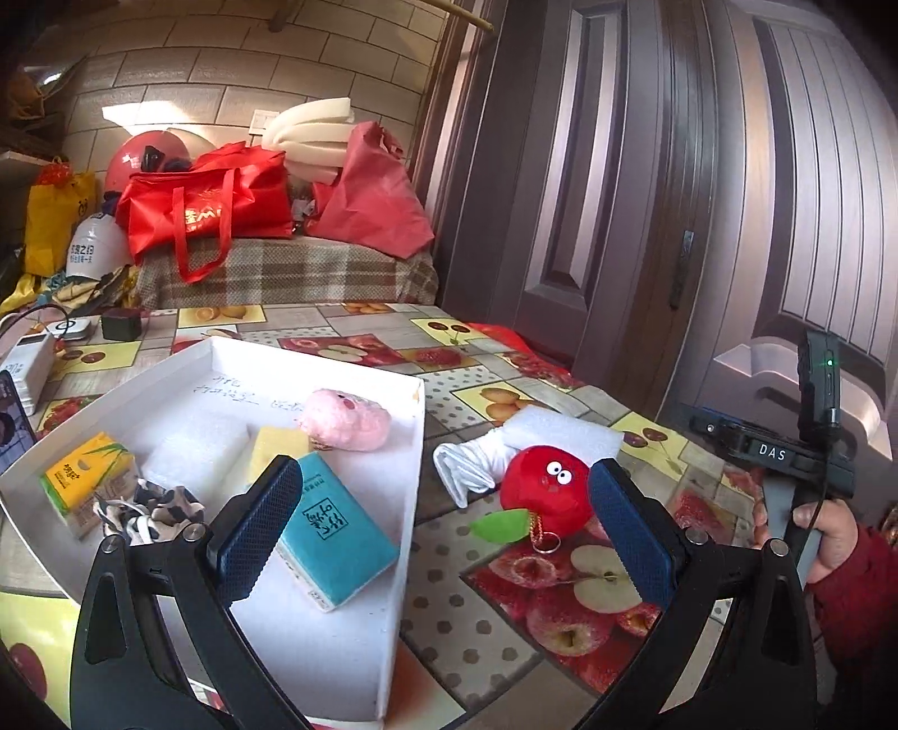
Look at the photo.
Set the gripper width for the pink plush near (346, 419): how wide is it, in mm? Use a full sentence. A gripper closing on the pink plush near (346, 419) needs an opening of about 42 millimeters.
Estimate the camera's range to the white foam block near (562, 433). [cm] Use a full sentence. Seen from the camera, the white foam block near (562, 433) lies at a depth of 24.5 centimeters.
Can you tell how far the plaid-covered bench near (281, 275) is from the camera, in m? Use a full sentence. In camera coordinates, the plaid-covered bench near (281, 275) has a depth of 0.679 meters.
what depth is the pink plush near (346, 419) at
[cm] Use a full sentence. The pink plush near (346, 419) appears at a camera distance of 23.6 centimeters.
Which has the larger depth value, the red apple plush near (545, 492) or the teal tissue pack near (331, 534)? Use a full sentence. When the red apple plush near (545, 492) and the teal tissue pack near (331, 534) are compared by camera distance, the farther is the red apple plush.
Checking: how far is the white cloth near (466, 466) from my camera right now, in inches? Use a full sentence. Along the camera's viewing axis, the white cloth near (466, 466) is 9.0 inches out.
